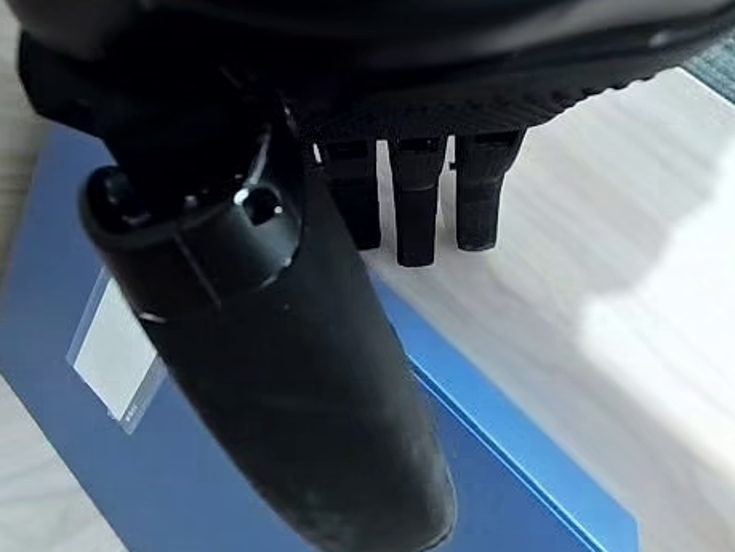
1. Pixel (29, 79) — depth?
The depth is 63mm.
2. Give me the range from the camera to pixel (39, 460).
The camera is 314mm from pixel (39, 460).
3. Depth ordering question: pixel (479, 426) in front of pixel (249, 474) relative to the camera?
No.
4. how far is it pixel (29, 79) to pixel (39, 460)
Around 338mm, point to point.
